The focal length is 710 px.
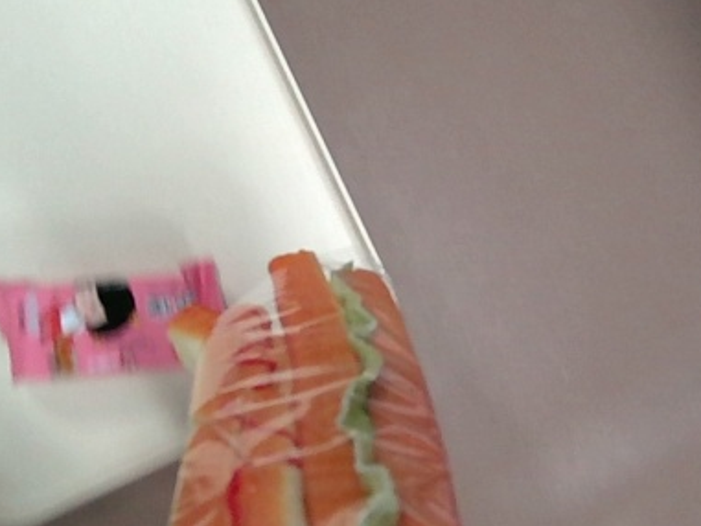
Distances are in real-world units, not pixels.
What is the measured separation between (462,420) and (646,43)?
0.25m

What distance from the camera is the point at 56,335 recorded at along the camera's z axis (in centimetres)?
36.6

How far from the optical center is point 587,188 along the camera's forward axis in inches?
16.17

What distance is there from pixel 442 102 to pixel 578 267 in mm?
125

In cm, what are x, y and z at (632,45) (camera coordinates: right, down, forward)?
(16.5, -12.8, 41.1)

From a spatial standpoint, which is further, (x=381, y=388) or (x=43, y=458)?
(x=43, y=458)

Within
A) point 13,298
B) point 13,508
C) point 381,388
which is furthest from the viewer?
point 13,508

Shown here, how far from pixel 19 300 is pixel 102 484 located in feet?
0.38

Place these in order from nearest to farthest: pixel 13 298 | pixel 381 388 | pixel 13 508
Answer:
1. pixel 381 388
2. pixel 13 298
3. pixel 13 508

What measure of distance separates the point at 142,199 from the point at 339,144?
0.372ft

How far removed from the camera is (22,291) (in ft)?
1.21

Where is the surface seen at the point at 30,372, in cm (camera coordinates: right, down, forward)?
(-16.4, 5.6, 36.7)

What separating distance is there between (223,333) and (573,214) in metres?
0.32

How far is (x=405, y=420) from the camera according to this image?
11.3cm

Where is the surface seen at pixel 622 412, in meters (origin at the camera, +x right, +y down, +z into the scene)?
(0.163, 0.090, 0.412)

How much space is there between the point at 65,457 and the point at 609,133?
1.188 feet

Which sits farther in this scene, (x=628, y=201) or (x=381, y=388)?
(x=628, y=201)

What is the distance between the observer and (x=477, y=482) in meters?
0.41

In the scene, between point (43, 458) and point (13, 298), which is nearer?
point (13, 298)

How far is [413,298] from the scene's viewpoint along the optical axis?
0.41 m

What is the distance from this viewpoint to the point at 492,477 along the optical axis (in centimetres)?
40.9

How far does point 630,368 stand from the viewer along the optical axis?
0.41 metres

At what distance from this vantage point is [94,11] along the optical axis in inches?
15.71
